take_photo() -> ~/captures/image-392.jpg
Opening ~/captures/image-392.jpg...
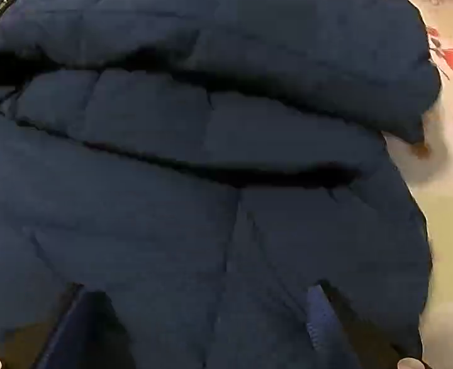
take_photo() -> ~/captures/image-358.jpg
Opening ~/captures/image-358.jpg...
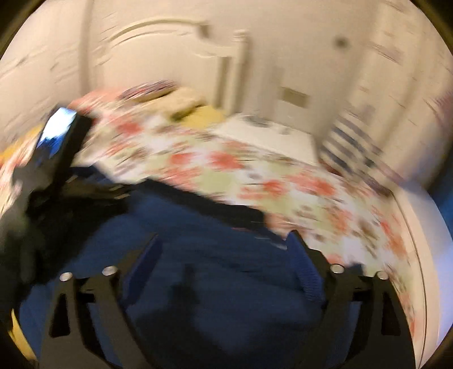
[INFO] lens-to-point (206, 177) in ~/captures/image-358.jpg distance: 324 millimeters.
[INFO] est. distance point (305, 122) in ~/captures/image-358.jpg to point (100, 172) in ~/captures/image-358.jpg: 1115 millimeters.
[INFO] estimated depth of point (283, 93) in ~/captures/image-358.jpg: 931 millimeters.
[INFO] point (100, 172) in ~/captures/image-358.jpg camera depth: 238 millimeters.
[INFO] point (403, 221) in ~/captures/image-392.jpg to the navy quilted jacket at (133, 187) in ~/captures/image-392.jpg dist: 106 millimeters.
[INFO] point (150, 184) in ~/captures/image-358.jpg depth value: 239 millimeters.
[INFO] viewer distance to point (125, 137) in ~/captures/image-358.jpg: 395 millimeters.
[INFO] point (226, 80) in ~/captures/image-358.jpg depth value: 960 millimeters.
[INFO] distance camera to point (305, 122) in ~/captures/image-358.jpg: 990 millimeters.
